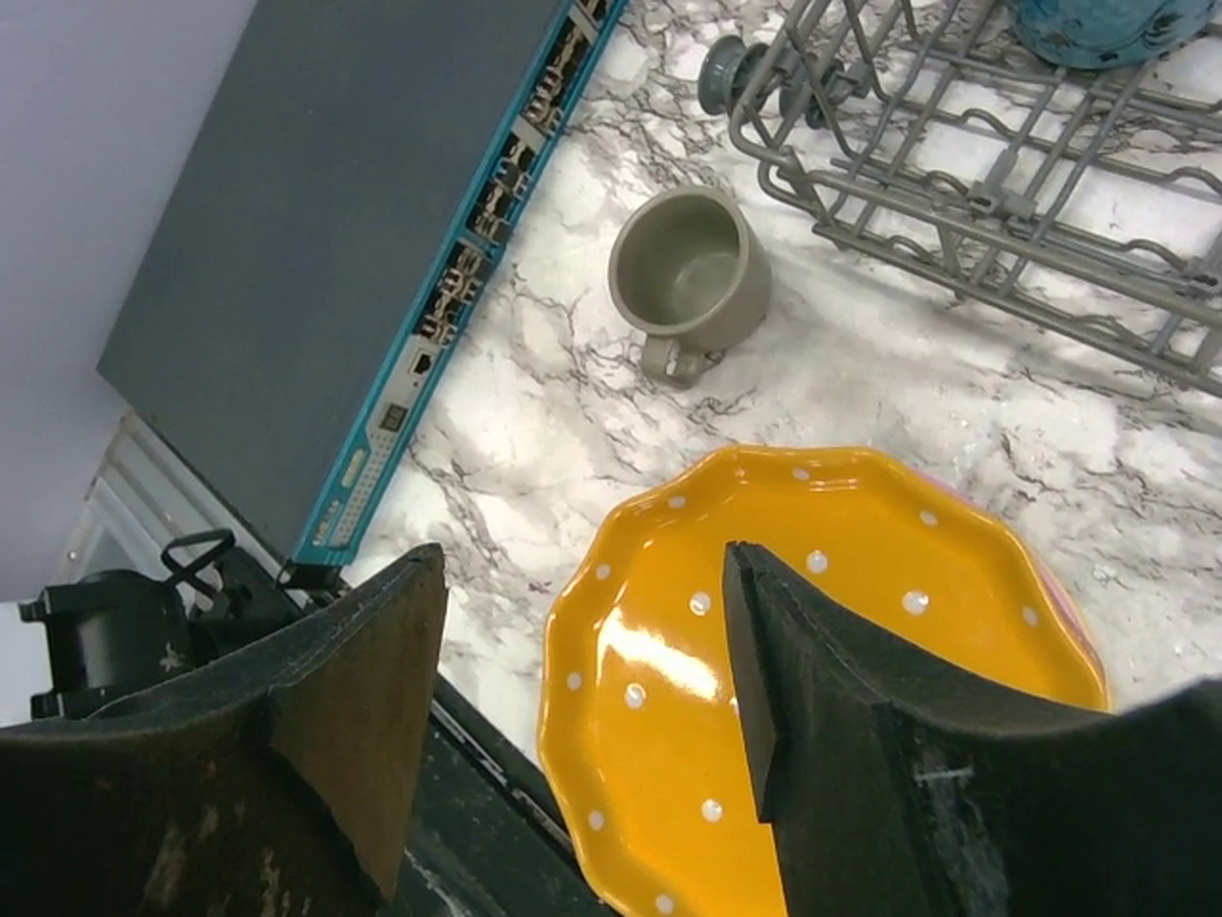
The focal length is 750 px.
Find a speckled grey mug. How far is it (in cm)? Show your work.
Position in the image: (690, 276)
Endpoints: (649, 202), (723, 350)
Apparent span = √((723 − 649)² + (350 − 202)²) = 165 px
True span ≈ 7.4 cm
Depth = focal length × true span / apparent span = 750 × 7.4 / 165 = 33.6 cm
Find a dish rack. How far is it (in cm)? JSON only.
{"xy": [974, 163], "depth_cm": 31.9}
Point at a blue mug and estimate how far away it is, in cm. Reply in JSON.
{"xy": [1072, 33], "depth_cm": 27.8}
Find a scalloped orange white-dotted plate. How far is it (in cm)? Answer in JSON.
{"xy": [642, 759], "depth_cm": 29.4}
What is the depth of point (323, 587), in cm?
46.4
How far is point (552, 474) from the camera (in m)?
0.401
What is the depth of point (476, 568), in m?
0.416
